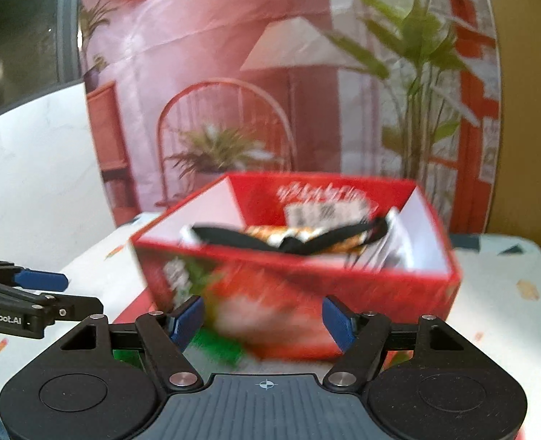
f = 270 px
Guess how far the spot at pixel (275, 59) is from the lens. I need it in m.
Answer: The depth at the spot at pixel (275, 59) is 0.534 m.
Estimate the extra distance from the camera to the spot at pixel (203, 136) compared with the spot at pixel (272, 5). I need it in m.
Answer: With the spot at pixel (272, 5) set to zero depth, the spot at pixel (203, 136) sits at 0.205 m.
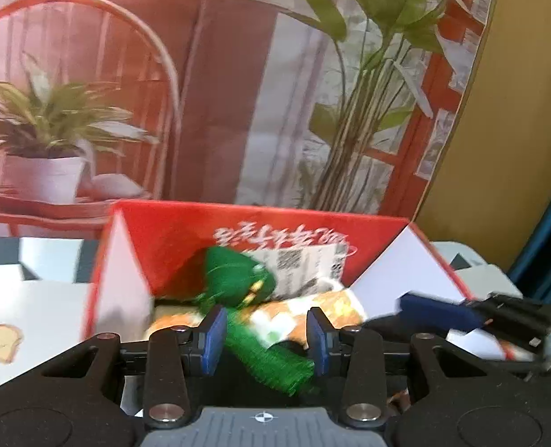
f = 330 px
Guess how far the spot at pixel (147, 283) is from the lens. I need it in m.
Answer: The depth at the spot at pixel (147, 283) is 0.310 m.
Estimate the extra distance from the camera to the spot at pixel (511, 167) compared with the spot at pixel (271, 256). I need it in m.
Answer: With the spot at pixel (271, 256) set to zero depth, the spot at pixel (511, 167) sits at 0.234 m.
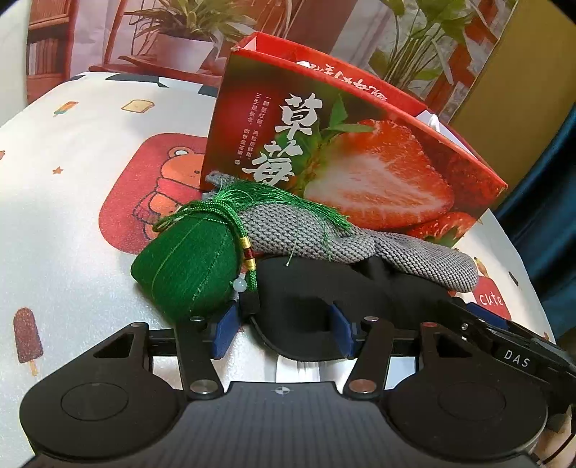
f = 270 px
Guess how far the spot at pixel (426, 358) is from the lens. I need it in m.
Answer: The depth at the spot at pixel (426, 358) is 0.068 m.
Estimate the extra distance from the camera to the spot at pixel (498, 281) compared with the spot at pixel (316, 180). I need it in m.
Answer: With the spot at pixel (316, 180) set to zero depth, the spot at pixel (498, 281) sits at 0.105 m.
